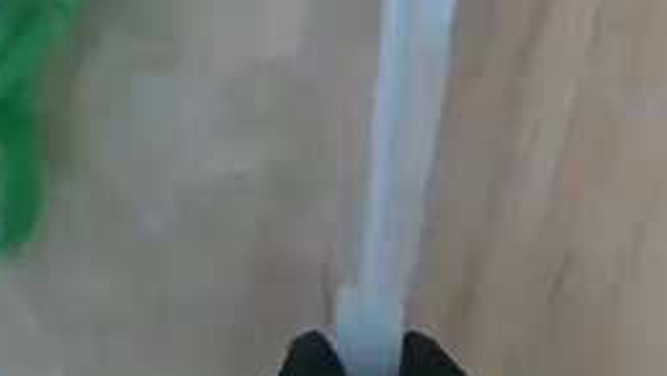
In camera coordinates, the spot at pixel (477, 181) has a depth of 13 cm.
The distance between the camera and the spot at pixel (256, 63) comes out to 13 cm.
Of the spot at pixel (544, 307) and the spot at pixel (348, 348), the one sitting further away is the spot at pixel (544, 307).
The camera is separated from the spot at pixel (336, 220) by 13 cm.
